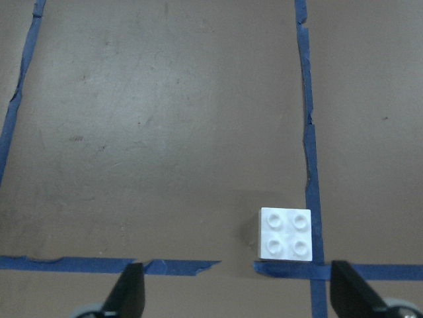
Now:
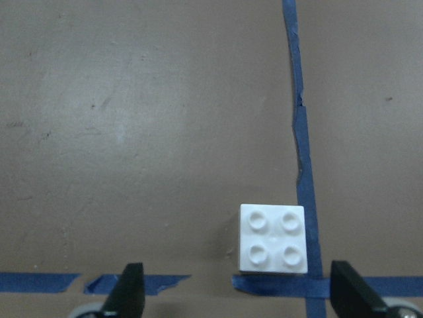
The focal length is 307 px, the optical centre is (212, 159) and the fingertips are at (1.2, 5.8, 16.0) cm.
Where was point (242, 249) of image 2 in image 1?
[263, 242]
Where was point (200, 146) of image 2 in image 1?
[227, 158]
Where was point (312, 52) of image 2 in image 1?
[321, 76]
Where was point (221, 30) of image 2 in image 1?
[244, 56]
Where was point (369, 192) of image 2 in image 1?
[364, 197]
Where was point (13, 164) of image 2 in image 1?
[77, 171]
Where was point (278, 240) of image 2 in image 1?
[290, 235]
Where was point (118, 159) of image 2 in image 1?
[161, 168]
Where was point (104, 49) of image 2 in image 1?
[145, 73]
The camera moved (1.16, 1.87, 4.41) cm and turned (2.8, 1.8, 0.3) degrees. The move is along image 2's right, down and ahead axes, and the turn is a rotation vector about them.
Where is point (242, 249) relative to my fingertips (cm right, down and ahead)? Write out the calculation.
In image 1: (263, 242)
Lens distortion: small
With the camera's turn undone = (263, 242) rotated by (-2.8, -1.8, -0.3) degrees = (254, 258)
Shift in x = 254 − 242 = 12 px
Pixels from centre = 254 − 212 = 42 px
Depth = (focal length × move right − pixels from centre × move ahead) ÷ shift = (307 × 1.16 − 42 × 4.41) ÷ 12 = (356.12 − 185.22) ÷ 12 = 170.9 ÷ 12 = 14.2 cm
Right of the camera = (x − centre x) × depth ÷ focal length = (242 − 212) × 14.2 ÷ 307 = 1.4 cm
Down from the camera = (y − centre y) × depth ÷ focal length = (249 − 159) × 14.2 ÷ 307 = 4.2 cm
From the fingertips = (right, down, depth) − fingertips = (1.4, 4.2, 14.2) − (1.2, 5.8, 16.0) = (0.2, -1.6, -1.8) cm
Would closing now pinch that exact spot? maybe
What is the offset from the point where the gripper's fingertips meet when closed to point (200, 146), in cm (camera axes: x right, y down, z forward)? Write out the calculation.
In image 1: (227, 158)
Lens distortion: small
With the camera's turn undone = (227, 158) rotated by (-2.8, -1.8, -0.3) degrees = (217, 173)
Shift in y = 173 − 146 = 27 px
Pixels from centre = 173 − 159 = 14 px
Depth = (focal length × move down − pixels from centre × move ahead) ÷ shift = (307 × 1.87 − 14 × 4.41) ÷ 27 = (574.09 − 61.74) ÷ 27 = 512.35 ÷ 27 = 19.0 cm
Right of the camera = (x − centre x) × depth ÷ focal length = (200 − 212) × 19.0 ÷ 307 = -0.7 cm
Down from the camera = (y − centre y) × depth ÷ focal length = (146 − 159) × 19.0 ÷ 307 = -0.8 cm
From the fingertips = (right, down, depth) − fingertips = (-0.7, -0.8, 19.0) − (1.2, 5.8, 16.0) = (-1.9, -6.6, 3.0) cm
Would closing now pinch that exact spot? no
